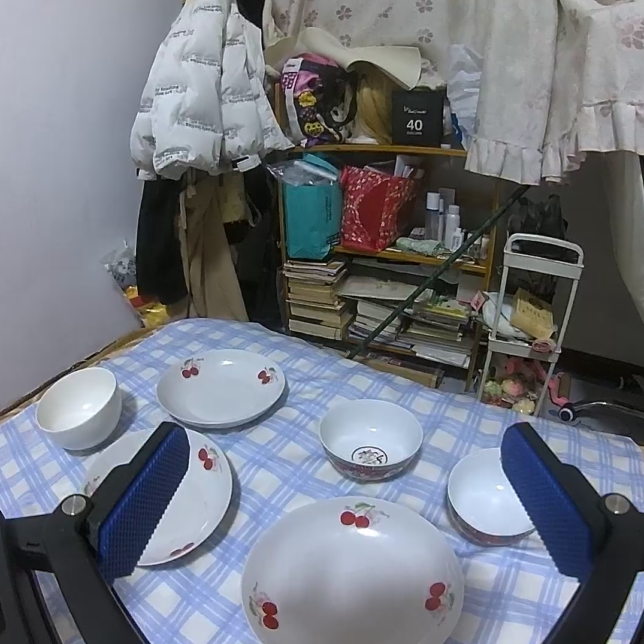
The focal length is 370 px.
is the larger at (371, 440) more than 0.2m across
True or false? false
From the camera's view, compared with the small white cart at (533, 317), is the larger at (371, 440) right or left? left
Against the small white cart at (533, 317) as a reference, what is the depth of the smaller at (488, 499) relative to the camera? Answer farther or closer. closer
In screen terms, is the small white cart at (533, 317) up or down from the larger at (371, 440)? up
